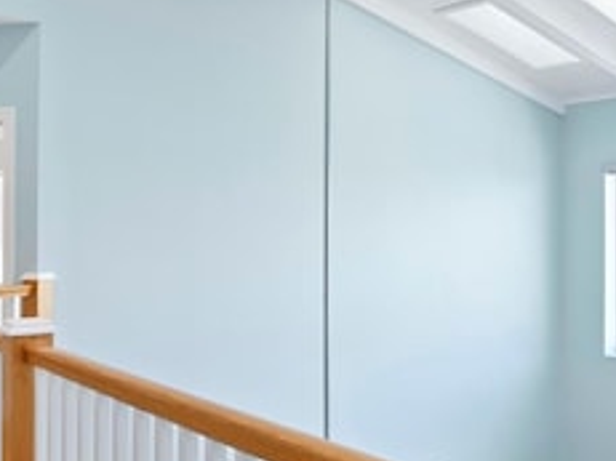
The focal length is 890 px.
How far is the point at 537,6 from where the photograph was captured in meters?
6.13

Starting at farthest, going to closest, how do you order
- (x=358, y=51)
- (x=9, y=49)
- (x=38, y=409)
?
(x=358, y=51), (x=9, y=49), (x=38, y=409)

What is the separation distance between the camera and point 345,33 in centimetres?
694

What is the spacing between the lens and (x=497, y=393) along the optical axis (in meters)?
7.82

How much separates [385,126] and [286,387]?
2167 millimetres

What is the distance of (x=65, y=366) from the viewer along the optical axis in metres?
2.30

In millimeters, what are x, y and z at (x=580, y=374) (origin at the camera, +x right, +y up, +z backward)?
(2531, -1349, -8040)

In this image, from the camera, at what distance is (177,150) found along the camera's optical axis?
20.3 ft

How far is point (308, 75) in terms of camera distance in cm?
672

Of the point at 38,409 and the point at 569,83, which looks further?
the point at 569,83

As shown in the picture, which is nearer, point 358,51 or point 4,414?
point 4,414

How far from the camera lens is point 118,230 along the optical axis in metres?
5.97

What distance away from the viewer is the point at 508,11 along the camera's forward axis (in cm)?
629

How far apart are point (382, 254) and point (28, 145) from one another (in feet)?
9.04

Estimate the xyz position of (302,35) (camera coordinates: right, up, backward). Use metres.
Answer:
(-0.01, 1.43, -6.70)

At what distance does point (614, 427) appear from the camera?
7.65 meters

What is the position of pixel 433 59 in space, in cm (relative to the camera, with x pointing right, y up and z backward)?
(106, 143, -742)

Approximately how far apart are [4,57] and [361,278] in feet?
9.52

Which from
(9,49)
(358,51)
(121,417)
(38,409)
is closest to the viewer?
(121,417)

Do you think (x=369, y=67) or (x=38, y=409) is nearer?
(x=38, y=409)

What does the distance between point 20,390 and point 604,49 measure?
535 cm

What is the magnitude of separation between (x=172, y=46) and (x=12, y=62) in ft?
3.16

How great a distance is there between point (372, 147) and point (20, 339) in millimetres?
4765
